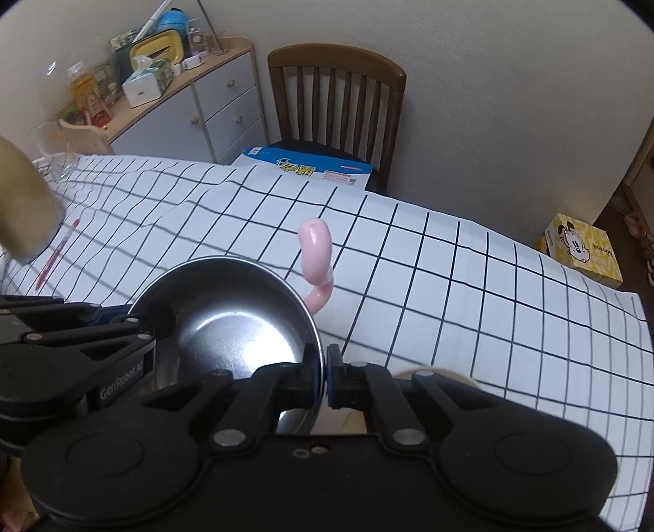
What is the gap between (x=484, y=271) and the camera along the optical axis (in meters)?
0.292

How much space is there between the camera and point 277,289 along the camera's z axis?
157 millimetres

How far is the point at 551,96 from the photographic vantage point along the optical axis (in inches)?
21.55

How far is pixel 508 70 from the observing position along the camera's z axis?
0.559m

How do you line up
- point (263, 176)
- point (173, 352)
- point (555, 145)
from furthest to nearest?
point (555, 145) > point (263, 176) > point (173, 352)

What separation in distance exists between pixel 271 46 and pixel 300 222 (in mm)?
807

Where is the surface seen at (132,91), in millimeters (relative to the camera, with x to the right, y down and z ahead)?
(-443, -441, 513)

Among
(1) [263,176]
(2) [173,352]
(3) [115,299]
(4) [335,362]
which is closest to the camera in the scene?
(4) [335,362]

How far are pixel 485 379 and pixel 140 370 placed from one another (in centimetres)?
25.9

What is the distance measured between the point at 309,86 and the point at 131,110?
1.807ft

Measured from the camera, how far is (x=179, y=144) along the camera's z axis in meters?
0.680

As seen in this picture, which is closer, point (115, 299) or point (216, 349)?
point (216, 349)

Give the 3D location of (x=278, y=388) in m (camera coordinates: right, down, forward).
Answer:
(-0.013, 0.033, 0.089)

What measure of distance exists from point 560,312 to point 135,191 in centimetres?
58.9

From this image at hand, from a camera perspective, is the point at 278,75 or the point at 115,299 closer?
the point at 115,299

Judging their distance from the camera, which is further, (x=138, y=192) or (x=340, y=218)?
(x=138, y=192)

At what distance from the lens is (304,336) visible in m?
0.157

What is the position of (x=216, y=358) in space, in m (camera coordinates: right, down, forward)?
(-0.062, 0.047, 0.170)

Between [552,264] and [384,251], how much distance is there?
0.717ft

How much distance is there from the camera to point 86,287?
0.302 metres

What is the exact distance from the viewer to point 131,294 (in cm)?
29.5

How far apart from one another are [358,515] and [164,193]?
17.53 inches

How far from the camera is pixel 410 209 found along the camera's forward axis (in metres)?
0.342
